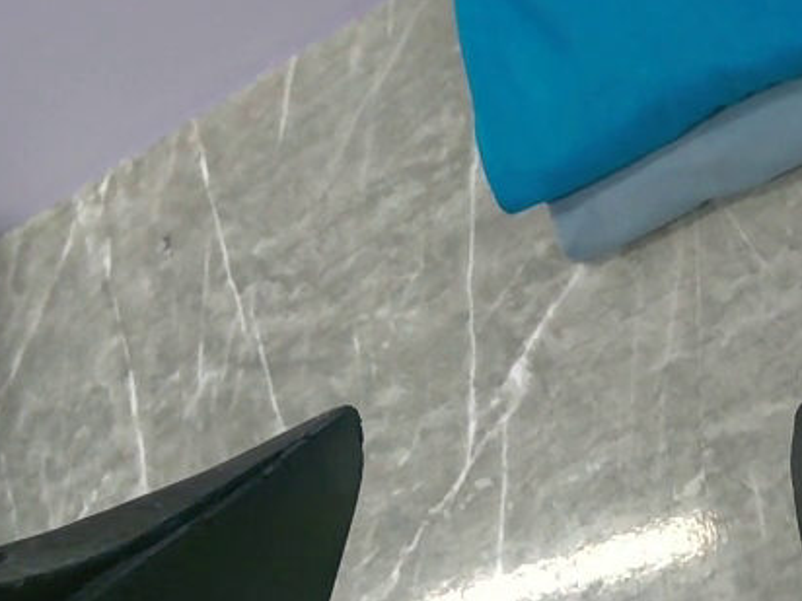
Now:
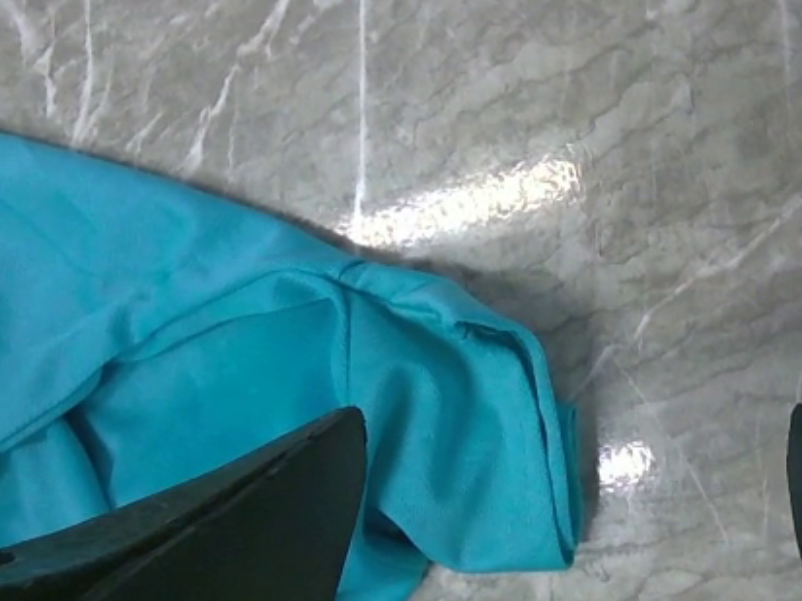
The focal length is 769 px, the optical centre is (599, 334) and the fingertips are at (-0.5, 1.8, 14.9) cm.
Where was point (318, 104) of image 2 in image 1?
[473, 547]
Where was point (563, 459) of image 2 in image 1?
out of view
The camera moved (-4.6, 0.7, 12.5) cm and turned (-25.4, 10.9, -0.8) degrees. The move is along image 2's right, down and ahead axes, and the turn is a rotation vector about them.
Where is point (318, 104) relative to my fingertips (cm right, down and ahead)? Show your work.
Match in image 1: (473, 547)
Lens distortion: small
Without the rotation = (473, 547) rotated by (25.4, -10.9, 0.8) degrees = (318, 197)
Disparity in y = 197 - 104 = 93 px
Pixels from centre = 197 - 334 = -137 px
Depth = (focal length * move down - pixels from centre * move ahead) / disparity = (769 * 0.7 - (-137) * 12.5) / 93 = (538.3 - (-1712.5)) / 93 = 2250.8 / 93 = 24.2 cm
Right of the camera = (x - centre x) * depth / focal length = (318 - 599) * 24.2 / 769 = -8.8 cm
Down from the camera = (y - centre y) * depth / focal length = (104 - 334) * 24.2 / 769 = -7.2 cm
From the fingertips = (right, down, depth) - fingertips = (-8.8, -7.2, 24.2) - (-0.5, 1.8, 14.9) = (-8.3, -9.0, 9.3) cm
Between the fingers? no
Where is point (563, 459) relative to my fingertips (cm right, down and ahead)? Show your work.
Match in image 1: out of view, so can't triangulate
Depth by eye: about 21.6 cm
Right of the camera = (x - centre x) * depth / focal length = (563 - 599) * 21.6 / 769 = -1.0 cm
Down from the camera = (y - centre y) * depth / focal length = (459 - 334) * 21.6 / 769 = 3.5 cm
From the fingertips = (right, down, depth) - fingertips = (-1.0, 3.5, 21.6) - (-0.5, 1.8, 14.9) = (-0.5, 1.7, 6.7) cm
Between the fingers? no
